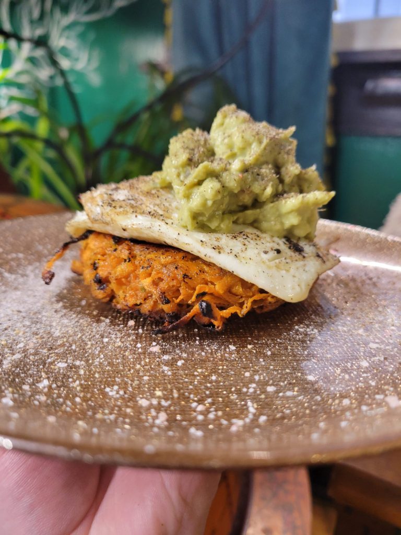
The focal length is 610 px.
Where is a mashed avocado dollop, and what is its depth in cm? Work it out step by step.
Location: (243, 178)
Opposite edges: (167, 156), (326, 202)
Apparent size = √((326 − 167)² + (202 − 156)²) = 166 px
True size ≈ 6.5 cm
Depth = focal length × true size / apparent size = 610 × 6.5 / 166 = 23.9 cm
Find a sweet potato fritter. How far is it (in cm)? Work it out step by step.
Location: (166, 282)
Opposite edges: (73, 261), (276, 306)
Apparent size = √((276 − 73)² + (306 − 261)²) = 208 px
True size ≈ 8.0 cm
Depth = focal length × true size / apparent size = 610 × 8.0 / 208 = 23.5 cm
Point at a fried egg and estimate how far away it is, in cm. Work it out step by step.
Location: (218, 249)
Opposite edges: (81, 198), (318, 275)
Apparent size = √((318 − 81)² + (275 − 198)²) = 249 px
True size ≈ 9.6 cm
Depth = focal length × true size / apparent size = 610 × 9.6 / 249 = 23.5 cm
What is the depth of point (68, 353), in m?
0.208
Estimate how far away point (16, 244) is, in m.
0.300
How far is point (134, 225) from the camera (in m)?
0.232
